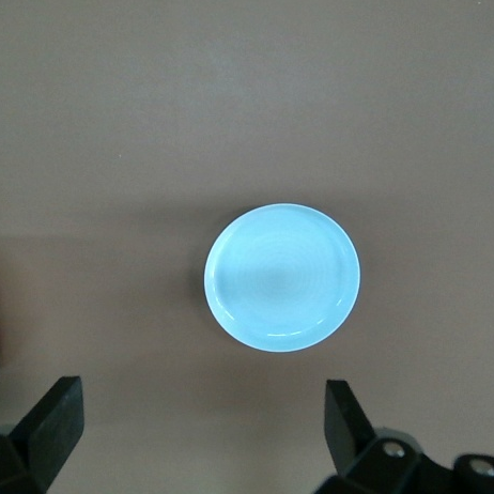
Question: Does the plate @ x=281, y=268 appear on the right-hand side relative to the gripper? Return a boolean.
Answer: True

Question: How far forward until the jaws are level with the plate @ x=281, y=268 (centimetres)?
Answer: ~33.7 cm

